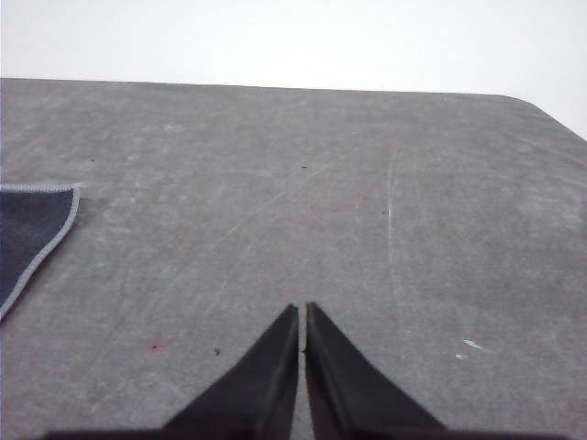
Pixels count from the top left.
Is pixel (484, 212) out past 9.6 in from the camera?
yep
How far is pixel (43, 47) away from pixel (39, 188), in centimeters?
41.2 cm
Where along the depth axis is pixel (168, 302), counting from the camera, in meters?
0.277 m
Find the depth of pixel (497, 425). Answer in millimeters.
216 mm
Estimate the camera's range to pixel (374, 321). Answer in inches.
10.7 in
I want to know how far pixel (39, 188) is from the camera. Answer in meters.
0.366 m
